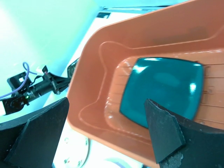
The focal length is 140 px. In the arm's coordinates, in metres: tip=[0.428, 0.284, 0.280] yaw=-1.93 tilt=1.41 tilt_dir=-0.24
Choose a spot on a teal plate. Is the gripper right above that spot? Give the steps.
Teal plate: pixel (162, 87)
Where the gripper would land: (165, 129)
Offset right in the picture ≈ 0.011 m (measured parallel to the ground, though from here the point appears left of the landing spot)
Offset up in the picture ≈ 0.096 m
Picture right, in the arm's axes = (cos(yaw), sin(yaw)) = (cos(-1.93), sin(-1.93)) = (-0.352, -0.936)
Picture up, in the arm's axes = (-sin(yaw), cos(yaw)) = (0.936, -0.352)
Move = offset right × picture right + offset up × picture up = 0.011 × (-0.352, -0.936) + 0.096 × (0.936, -0.352) = (0.086, -0.044) m
New position = tip + move = (0.428, 0.284) + (0.086, -0.044) = (0.514, 0.240) m
Distance to move = √(0.086² + (-0.044)²) = 0.097 m
Lined up (within 0.02 m)? 0.097 ≥ 0.02, so no
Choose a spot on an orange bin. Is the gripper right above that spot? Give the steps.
Orange bin: pixel (90, 87)
Where the gripper would land: (165, 129)
Offset right in the picture ≈ -0.180 m
Offset up in the picture ≈ 0.130 m
Picture right, in the arm's axes = (cos(yaw), sin(yaw)) = (cos(-1.93), sin(-1.93)) = (-0.352, -0.936)
Picture up, in the arm's axes = (-sin(yaw), cos(yaw)) = (0.936, -0.352)
Move = offset right × picture right + offset up × picture up = -0.180 × (-0.352, -0.936) + 0.130 × (0.936, -0.352) = (0.185, 0.123) m
New position = tip + move = (0.428, 0.284) + (0.185, 0.123) = (0.613, 0.407) m
Distance to move = √(0.185² + 0.123²) = 0.222 m
Lined up (within 0.02 m)? 0.222 ≥ 0.02, so no
